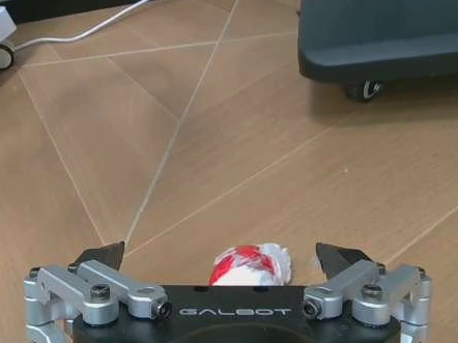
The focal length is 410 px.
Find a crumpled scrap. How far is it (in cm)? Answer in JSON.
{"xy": [250, 266], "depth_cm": 25.9}
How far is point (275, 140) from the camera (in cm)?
41.6
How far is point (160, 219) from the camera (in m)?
0.37
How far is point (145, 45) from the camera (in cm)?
68.9
